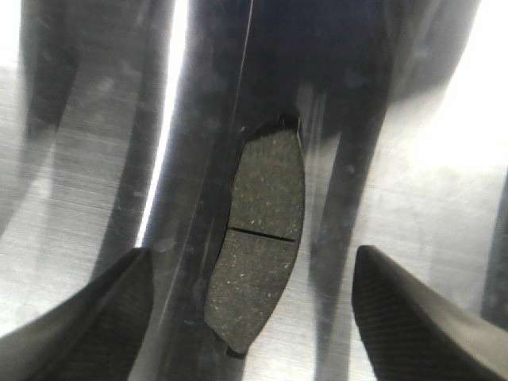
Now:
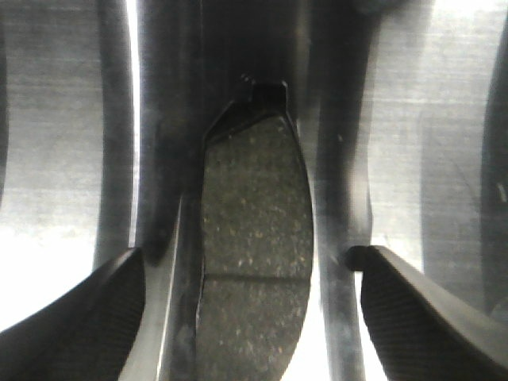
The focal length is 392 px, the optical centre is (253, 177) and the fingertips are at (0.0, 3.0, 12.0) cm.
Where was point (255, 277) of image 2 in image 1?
[261, 234]
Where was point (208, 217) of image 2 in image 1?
[237, 187]
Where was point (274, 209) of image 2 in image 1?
[281, 188]
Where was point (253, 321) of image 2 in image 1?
[254, 267]
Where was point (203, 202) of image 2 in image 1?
[236, 176]
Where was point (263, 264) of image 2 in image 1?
[267, 225]
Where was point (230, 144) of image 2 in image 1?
[260, 142]
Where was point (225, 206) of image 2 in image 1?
[250, 181]
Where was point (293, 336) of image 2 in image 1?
[281, 284]
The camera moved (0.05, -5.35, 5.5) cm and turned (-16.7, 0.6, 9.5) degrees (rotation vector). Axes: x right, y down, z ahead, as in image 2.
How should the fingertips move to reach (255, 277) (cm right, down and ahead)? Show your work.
In image 1: (261, 234)
Lens distortion: small
Corrected for the turn = (261, 234) rotated by (16.7, -0.6, -9.5) degrees = (257, 118)
Shift in y = 118 - 277 = -159 px
Pixels from centre = 118 - 177 = -59 px
Depth = (focal length × move down - pixels from centre × move ahead) / shift = (392 × (-5.35) - (-59) × 5.5) / (-159) = (-2097.2 - (-324.5)) / (-159) = -1772.7 / (-159) = 11.1 cm
Right of the camera = (x - centre x) × depth / focal length = (255 - 253) × 11.1 / 392 = 0.1 cm
Down from the camera = (y - centre y) × depth / focal length = (277 - 177) × 11.1 / 392 = 2.8 cm
From the fingertips = (right, down, depth) - fingertips = (0.1, 2.8, 11.1) - (0.0, 3.0, 12.0) = (0.1, -0.2, -0.9) cm
Between the fingers? yes
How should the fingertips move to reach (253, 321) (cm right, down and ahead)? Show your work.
In image 1: (254, 267)
Lens distortion: small
Corrected for the turn = (254, 267) rotated by (16.7, -0.6, -9.5) degrees = (255, 151)
Shift in y = 151 - 321 = -170 px
Pixels from centre = 151 - 177 = -26 px
Depth = (focal length × move down - pixels from centre × move ahead) / shift = (392 × (-5.35) - (-26) × 5.5) / (-170) = (-2097.2 - (-143)) / (-170) = -1954.2 / (-170) = 11.5 cm
Right of the camera = (x - centre x) × depth / focal length = (253 - 253) × 11.5 / 392 = 0.0 cm
Down from the camera = (y - centre y) × depth / focal length = (321 - 177) × 11.5 / 392 = 4.2 cm
From the fingertips = (right, down, depth) - fingertips = (0.0, 4.2, 11.5) - (0.0, 3.0, 12.0) = (0.0, 1.2, -0.5) cm
Between the fingers? yes
